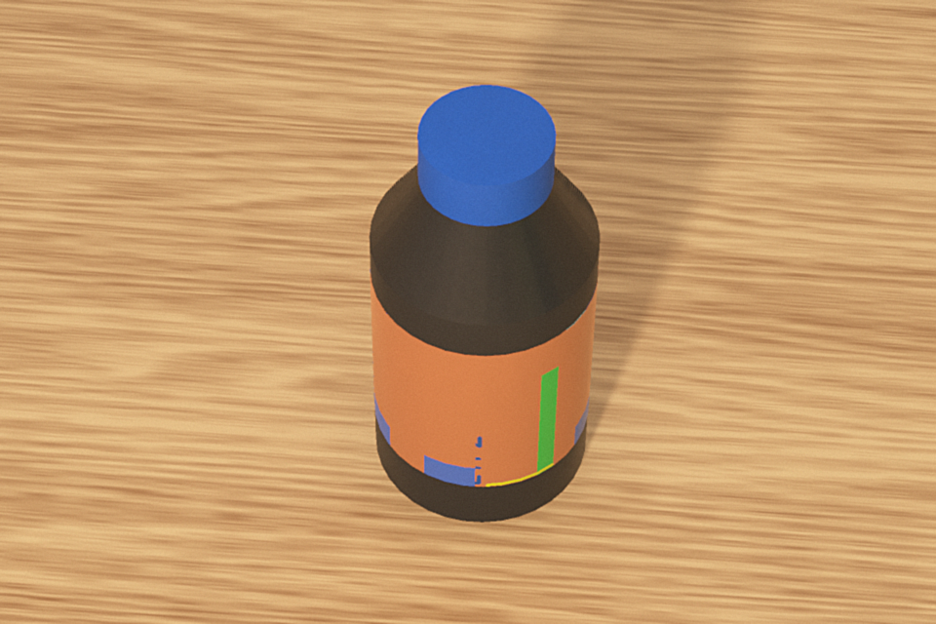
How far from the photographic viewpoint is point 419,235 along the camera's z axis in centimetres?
56.8

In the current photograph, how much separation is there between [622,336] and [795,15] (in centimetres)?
13.0

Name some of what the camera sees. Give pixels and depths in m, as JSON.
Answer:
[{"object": "bottle", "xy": [483, 312], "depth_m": 0.568}]

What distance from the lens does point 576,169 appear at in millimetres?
701

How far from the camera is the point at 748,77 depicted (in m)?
0.724

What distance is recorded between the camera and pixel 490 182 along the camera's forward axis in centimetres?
55.1

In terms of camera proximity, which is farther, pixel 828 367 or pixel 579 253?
pixel 828 367

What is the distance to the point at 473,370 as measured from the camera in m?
0.581

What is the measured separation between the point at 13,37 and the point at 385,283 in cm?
20.3

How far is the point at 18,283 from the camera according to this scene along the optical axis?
2.212ft

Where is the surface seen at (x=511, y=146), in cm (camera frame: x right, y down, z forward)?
(0.9, -3.6, 55.7)

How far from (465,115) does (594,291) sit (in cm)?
5.5

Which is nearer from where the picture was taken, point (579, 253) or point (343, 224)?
point (579, 253)

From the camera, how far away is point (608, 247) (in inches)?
26.92

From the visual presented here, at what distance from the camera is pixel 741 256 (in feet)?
2.237

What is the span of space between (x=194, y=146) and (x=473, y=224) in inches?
6.54

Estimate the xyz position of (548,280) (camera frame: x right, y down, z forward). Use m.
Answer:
(0.018, -0.007, 0.570)
